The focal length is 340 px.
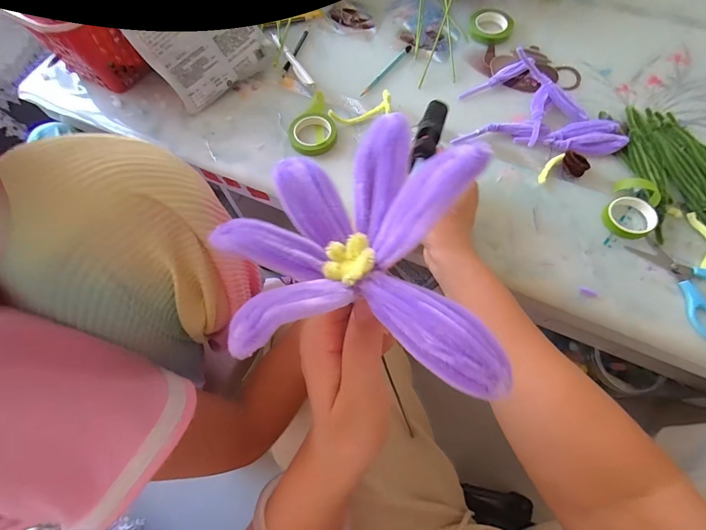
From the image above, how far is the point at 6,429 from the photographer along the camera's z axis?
0.490 ft

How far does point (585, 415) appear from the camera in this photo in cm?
24.7

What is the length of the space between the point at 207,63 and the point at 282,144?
5.98 inches

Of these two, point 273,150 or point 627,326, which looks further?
point 273,150

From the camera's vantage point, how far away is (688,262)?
1.234 ft

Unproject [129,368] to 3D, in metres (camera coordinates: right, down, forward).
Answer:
(-0.128, 0.059, 0.195)

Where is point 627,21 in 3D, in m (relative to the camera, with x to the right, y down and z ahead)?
(0.431, -0.382, 0.537)

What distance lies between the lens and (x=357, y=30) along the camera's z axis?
0.552m

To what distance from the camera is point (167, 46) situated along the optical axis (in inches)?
17.63

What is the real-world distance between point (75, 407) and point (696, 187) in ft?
1.993

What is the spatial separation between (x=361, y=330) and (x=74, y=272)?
0.134 m

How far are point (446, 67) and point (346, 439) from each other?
0.525 metres

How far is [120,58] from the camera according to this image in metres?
0.476

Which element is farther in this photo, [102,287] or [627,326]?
[627,326]

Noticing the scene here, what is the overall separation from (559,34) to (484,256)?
41.5cm

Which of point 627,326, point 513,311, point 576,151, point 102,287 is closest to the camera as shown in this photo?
point 102,287

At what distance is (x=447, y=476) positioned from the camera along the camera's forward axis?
0.410 meters

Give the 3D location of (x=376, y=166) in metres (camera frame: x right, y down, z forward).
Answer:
(0.011, -0.048, 0.167)

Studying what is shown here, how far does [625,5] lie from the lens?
55.9 cm

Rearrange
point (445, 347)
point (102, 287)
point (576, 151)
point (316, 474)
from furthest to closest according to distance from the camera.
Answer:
point (576, 151) > point (316, 474) > point (102, 287) > point (445, 347)

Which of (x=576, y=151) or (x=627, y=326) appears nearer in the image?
(x=627, y=326)

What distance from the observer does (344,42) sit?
537 millimetres

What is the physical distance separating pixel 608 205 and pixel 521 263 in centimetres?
12.8
